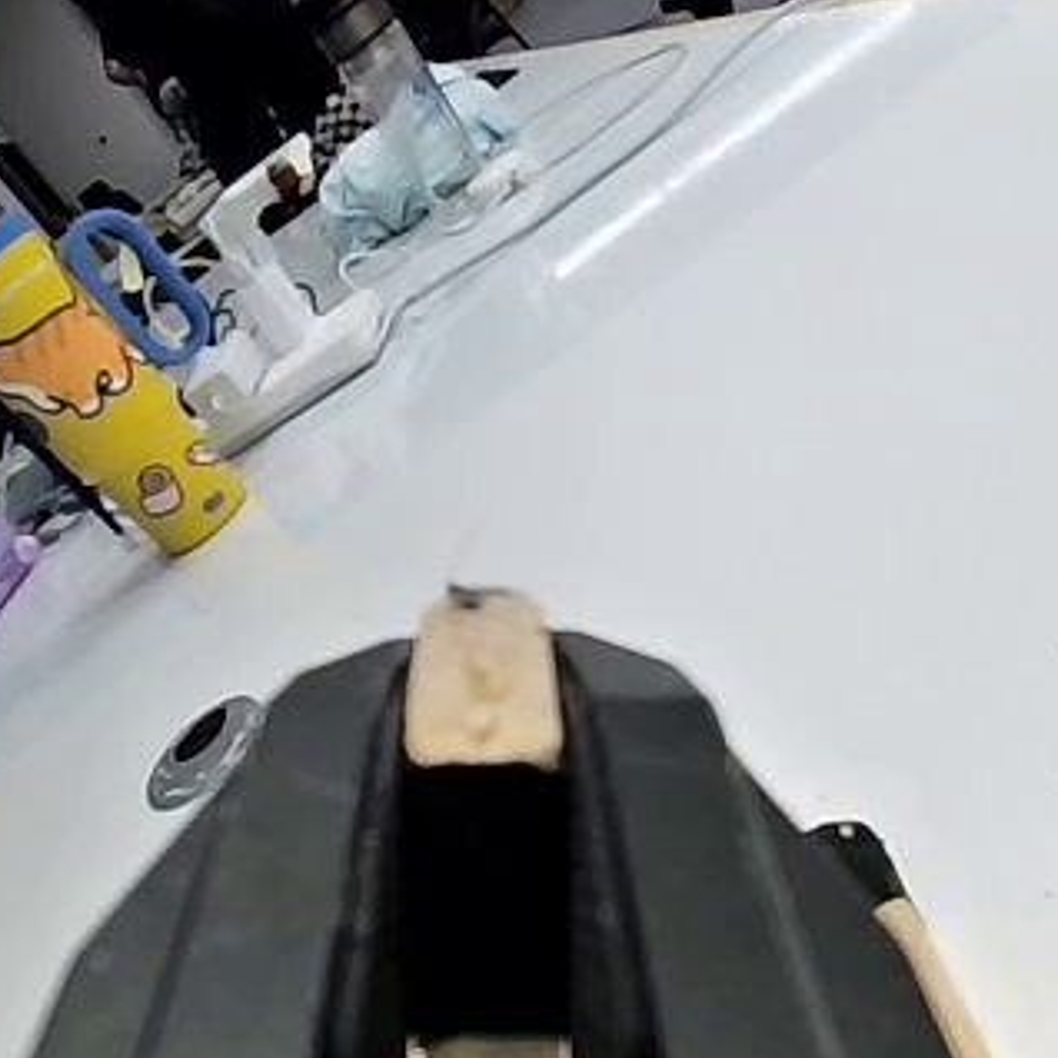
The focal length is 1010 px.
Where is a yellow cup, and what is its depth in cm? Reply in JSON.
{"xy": [28, 334], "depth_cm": 56.9}
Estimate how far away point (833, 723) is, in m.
0.232
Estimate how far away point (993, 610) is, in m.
0.228
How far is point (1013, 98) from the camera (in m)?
0.407
